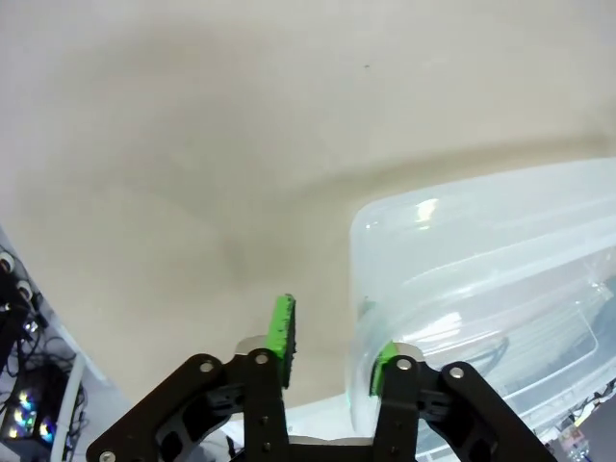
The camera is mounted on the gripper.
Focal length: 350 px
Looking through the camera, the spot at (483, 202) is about 21.4 cm away.
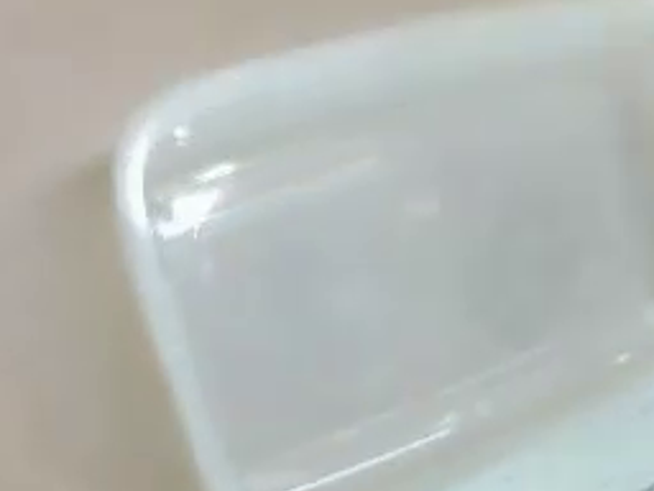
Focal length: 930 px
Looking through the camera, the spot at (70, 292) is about 39.4 cm away.
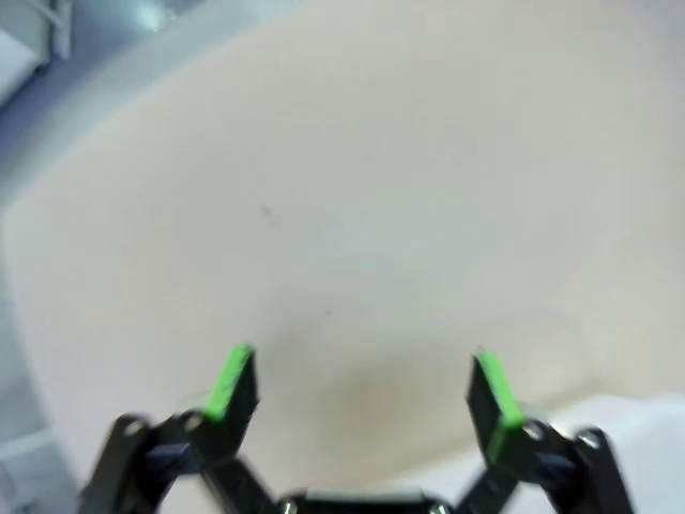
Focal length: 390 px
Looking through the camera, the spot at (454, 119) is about 28.7 cm away.
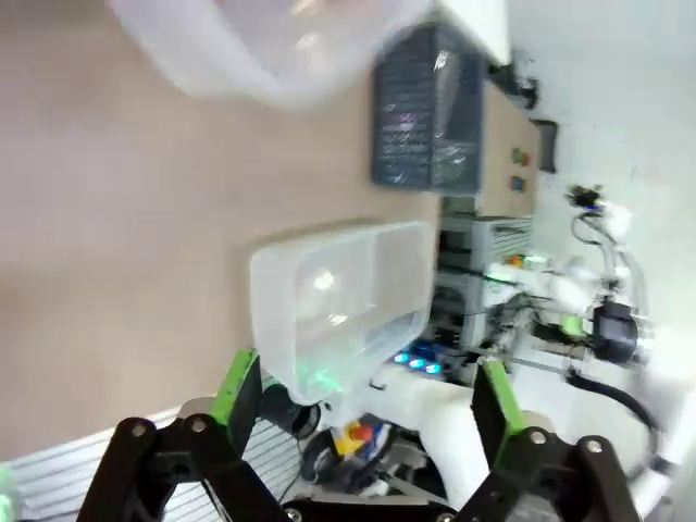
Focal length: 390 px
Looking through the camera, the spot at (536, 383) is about 164.8 cm away.
